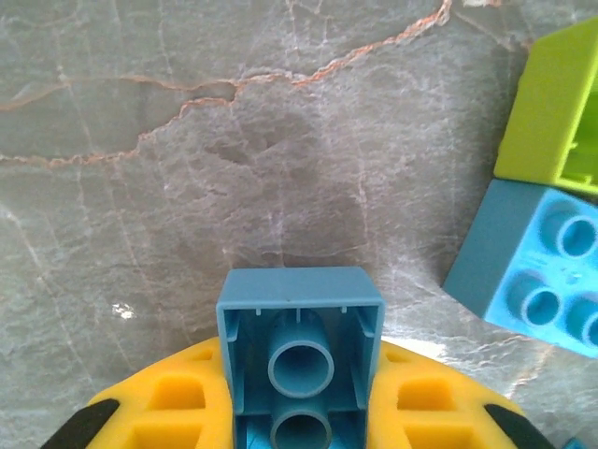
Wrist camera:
I'd like to know the distance between the point at (232, 251) and the point at (44, 273). Use cm.
approximately 4.5 cm
I'd like to know the distance between the point at (322, 386) and the point at (334, 401). Use cm.
approximately 0.8 cm
I'd like to know the distance between the point at (248, 105) and the point at (582, 327). Use cm.
approximately 8.8 cm
Tell me which of the point at (322, 386) and the point at (232, 251) sits nearer to the lens.
the point at (322, 386)
Camera distance of the point at (44, 273) (cm)?
approximately 8.8 cm
How far away does the point at (248, 105) sit from the point where this was shot (cm)?
approximately 8.5 cm
